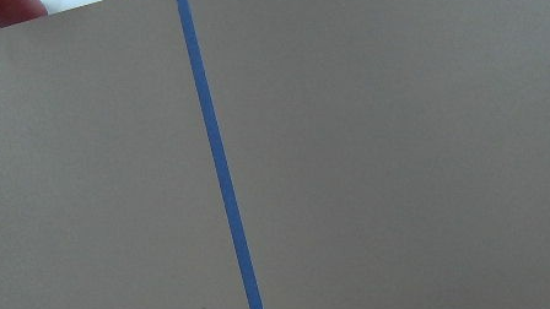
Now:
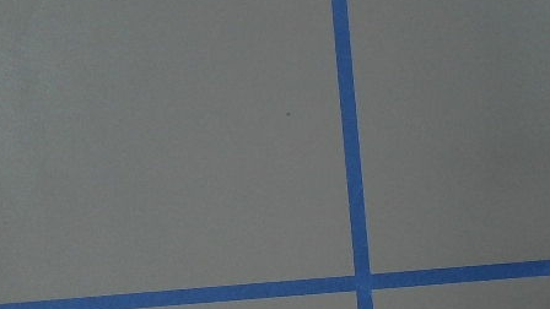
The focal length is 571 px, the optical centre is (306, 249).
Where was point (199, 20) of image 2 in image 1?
[119, 244]
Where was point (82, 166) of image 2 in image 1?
out of view
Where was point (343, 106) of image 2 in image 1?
[248, 294]
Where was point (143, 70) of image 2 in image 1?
[77, 294]
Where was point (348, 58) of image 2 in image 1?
[246, 254]
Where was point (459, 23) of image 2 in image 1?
[331, 211]
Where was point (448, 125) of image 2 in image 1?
[338, 295]
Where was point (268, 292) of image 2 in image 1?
out of view
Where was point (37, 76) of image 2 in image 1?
out of view
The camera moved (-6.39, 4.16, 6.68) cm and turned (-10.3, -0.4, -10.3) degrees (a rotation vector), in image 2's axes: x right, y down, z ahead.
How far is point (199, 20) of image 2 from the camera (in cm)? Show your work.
Same point in image 1: (119, 244)
Lens distortion: small
Without the rotation = (119, 244) rotated by (10.3, 0.4, 10.3) degrees = (132, 107)
Disparity in y = 107 - 20 = 87 px
Pixels from centre = 107 - 249 = -142 px
Depth = (focal length * move down - pixels from centre * move ahead) / disparity = (571 * 4.16 - (-142) * 6.68) / 87 = (2375.36 - (-948.56)) / 87 = 3323.92 / 87 = 38.2 cm
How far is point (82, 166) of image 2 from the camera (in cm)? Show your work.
Same point in image 1: out of view, so can't triangulate
Estimated depth ~ 37.7 cm
